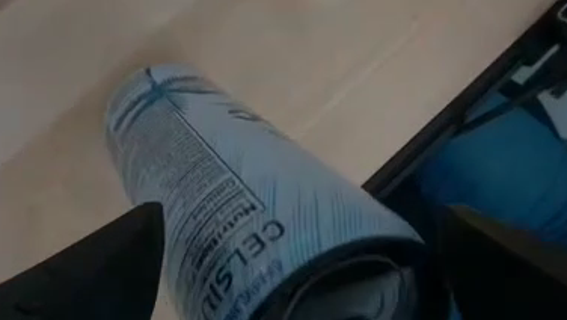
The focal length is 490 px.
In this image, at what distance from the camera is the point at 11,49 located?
0.633 feet

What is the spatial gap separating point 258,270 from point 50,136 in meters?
0.152

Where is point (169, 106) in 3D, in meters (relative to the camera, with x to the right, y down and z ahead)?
(-0.041, -0.019, 0.173)

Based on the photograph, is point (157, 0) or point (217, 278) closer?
point (217, 278)

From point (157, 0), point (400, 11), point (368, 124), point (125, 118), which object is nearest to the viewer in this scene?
point (125, 118)

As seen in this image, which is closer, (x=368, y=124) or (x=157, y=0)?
(x=157, y=0)

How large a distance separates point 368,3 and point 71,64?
6.10 inches

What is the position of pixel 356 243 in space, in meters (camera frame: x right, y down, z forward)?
(0.015, 0.017, 0.103)

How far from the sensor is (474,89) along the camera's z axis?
323 millimetres

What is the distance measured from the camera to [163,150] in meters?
0.153

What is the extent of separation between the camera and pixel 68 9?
19.7 cm

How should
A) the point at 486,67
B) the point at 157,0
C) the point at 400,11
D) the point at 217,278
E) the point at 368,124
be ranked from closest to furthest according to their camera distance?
the point at 217,278 → the point at 157,0 → the point at 400,11 → the point at 368,124 → the point at 486,67

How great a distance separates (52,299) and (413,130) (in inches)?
11.12

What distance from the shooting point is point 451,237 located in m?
0.103

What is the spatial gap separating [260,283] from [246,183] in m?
0.031

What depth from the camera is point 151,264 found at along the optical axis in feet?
0.304

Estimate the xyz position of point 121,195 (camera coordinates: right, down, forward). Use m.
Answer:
(-0.081, 0.017, 0.240)

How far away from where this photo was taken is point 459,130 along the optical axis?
13.01 inches

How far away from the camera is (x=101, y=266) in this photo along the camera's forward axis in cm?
7.0

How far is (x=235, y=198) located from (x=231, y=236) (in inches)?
0.45

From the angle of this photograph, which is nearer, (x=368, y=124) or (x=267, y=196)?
(x=267, y=196)

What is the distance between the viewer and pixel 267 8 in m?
0.237

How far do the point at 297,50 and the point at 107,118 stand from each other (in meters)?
0.103
